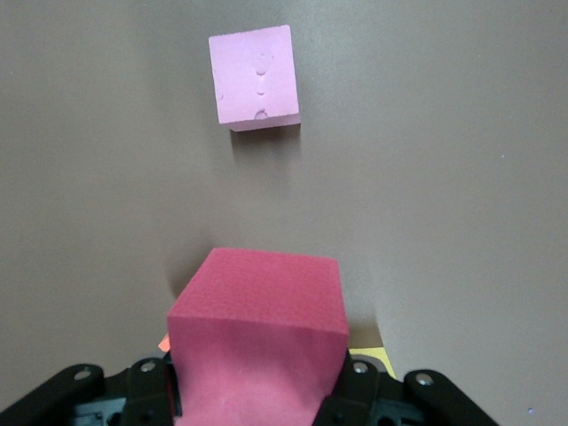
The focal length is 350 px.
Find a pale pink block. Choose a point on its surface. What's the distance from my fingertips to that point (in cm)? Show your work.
Where the fingertips would meet: at (265, 346), depth ~ 16.4 cm
Pale pink block: at (256, 78), depth ~ 24.9 cm
Ahead = object depth - fingertip depth = 24.9 - 16.4 = 8.5 cm
Right of the fingertips ~ -1.2 cm
Down from the fingertips ~ -16.2 cm
Total distance = sqrt(ahead**2 + right**2 + down**2) = sqrt(8.5**2 + (-1.2)**2 + (-16.2)**2) = 18.3 cm
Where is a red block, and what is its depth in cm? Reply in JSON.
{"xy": [257, 342], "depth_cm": 11.3}
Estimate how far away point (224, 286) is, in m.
0.13
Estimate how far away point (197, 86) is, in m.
0.31
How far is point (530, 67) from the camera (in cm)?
29.0
